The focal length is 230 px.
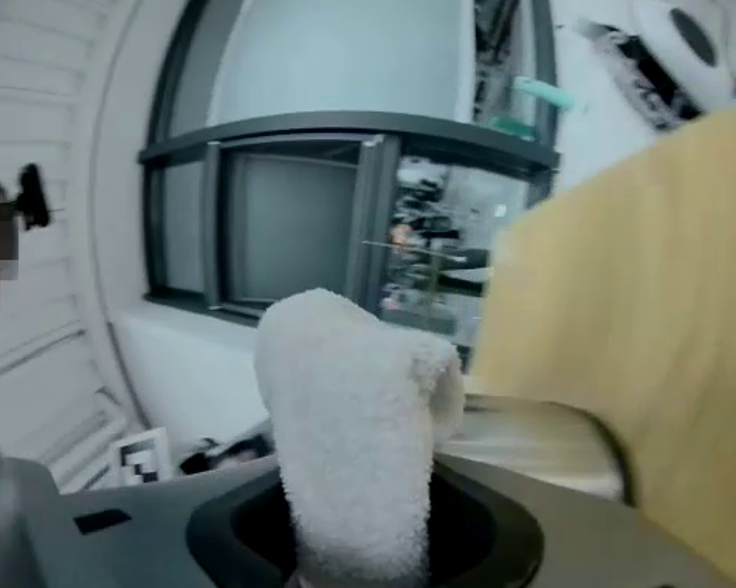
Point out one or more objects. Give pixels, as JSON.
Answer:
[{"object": "cloth", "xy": [350, 449]}]

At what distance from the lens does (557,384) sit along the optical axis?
191 mm

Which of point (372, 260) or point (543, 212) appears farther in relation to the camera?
point (372, 260)

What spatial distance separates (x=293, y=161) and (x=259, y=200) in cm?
26.1

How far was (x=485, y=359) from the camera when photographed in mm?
394

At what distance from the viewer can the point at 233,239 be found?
3.747 feet

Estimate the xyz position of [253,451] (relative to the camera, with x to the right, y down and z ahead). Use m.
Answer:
(-0.092, 0.122, 0.148)

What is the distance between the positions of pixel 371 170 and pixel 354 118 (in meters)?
0.217

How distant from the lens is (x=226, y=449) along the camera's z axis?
0.143m

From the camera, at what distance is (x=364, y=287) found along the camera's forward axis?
971 millimetres

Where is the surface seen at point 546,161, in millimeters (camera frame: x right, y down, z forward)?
(664, -527, 729)

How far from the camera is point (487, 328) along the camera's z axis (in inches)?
16.35

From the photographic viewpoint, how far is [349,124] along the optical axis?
82.0 cm

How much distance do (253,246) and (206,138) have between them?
23.58 inches

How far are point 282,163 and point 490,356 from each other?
4.065ft

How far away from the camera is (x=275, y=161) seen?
110.0 cm
